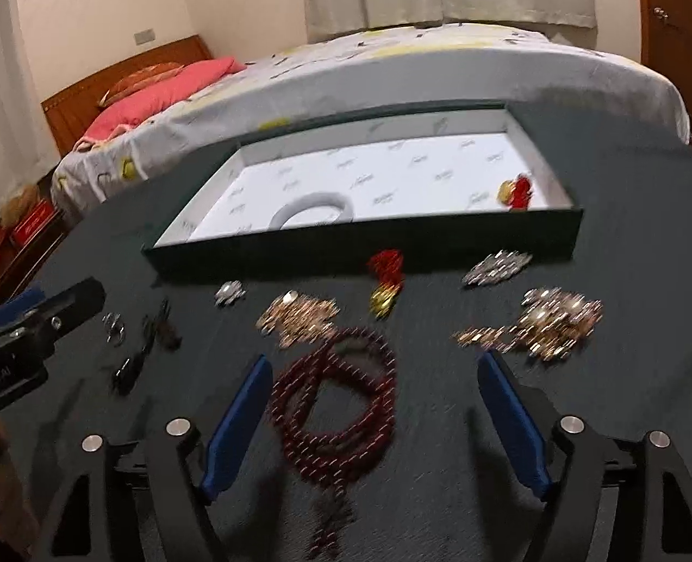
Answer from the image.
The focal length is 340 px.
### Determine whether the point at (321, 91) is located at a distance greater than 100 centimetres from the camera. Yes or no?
no

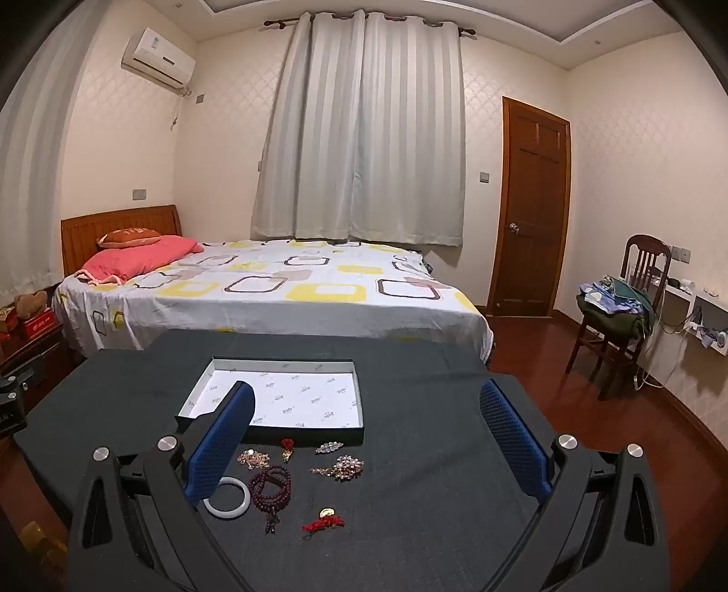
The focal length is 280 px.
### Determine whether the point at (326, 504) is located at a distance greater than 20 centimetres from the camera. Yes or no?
yes

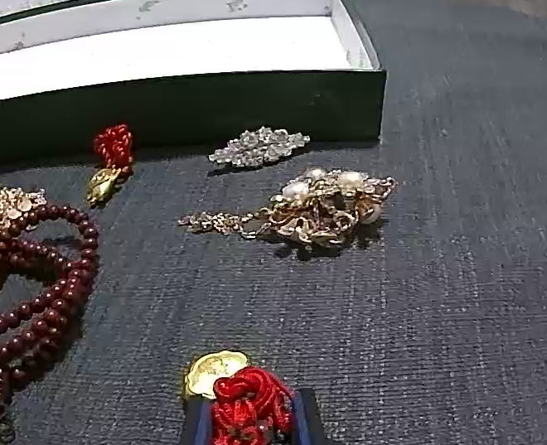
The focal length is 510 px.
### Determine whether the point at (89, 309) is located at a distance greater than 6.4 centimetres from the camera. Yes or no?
yes

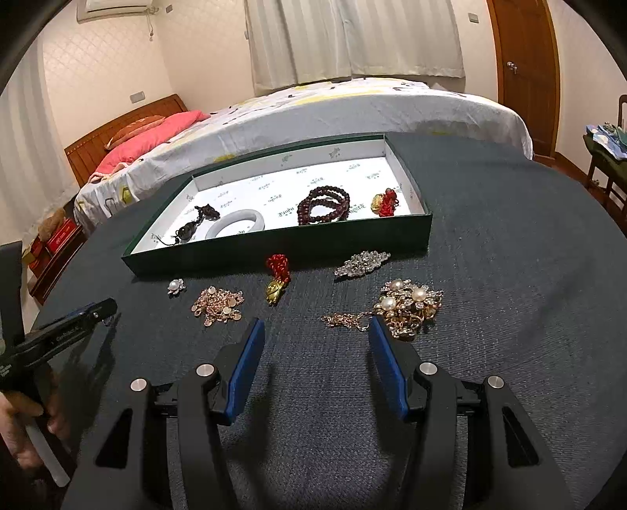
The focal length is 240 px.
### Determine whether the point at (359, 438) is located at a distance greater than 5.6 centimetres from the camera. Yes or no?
yes

